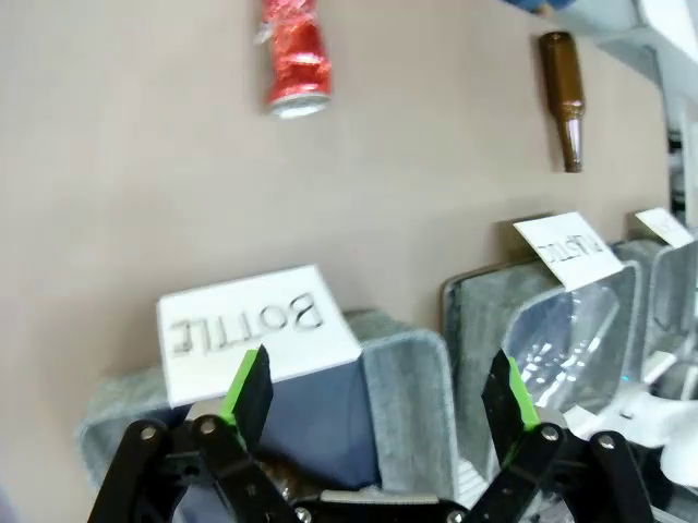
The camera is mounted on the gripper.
> How far is the surface at (147, 214) from me, looking through this camera?
28.1 centimetres
> From where this photo was taken, how far away is the red can at (296, 56)?
27.2 centimetres
> Check which of the brown bottle at (563, 97) and the table at (132, 162) is farther from the camera.
the brown bottle
> How far is the surface at (591, 130) beyond the surface at (57, 476) as seen from the camera?
25.2 centimetres
> What's the camera's distance to the surface at (601, 441)?
8.5 centimetres
> Give the range difference of the surface at (381, 232) relative to the surface at (261, 78).
6.7 centimetres
> Let me know the depth of the surface at (480, 406).
36.2 centimetres
